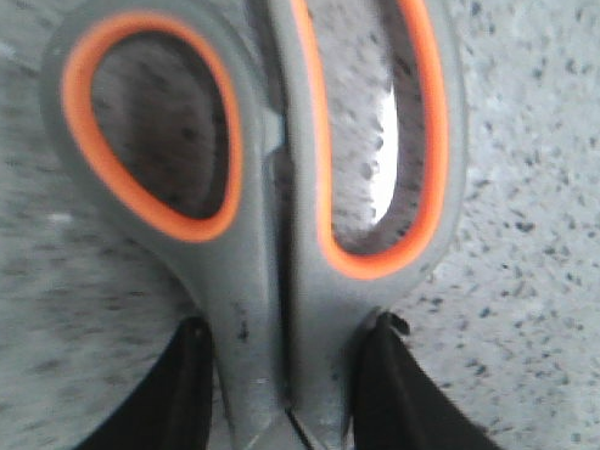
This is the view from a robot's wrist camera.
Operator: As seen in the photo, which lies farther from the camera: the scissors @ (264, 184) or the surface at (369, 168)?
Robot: surface at (369, 168)
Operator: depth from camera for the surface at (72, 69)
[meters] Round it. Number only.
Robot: 0.11
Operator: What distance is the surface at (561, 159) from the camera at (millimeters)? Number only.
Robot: 132
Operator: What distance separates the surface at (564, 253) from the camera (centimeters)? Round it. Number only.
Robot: 13
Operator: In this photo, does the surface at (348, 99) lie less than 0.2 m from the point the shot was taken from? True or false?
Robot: true
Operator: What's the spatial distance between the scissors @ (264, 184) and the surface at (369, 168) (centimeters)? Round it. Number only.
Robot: 3
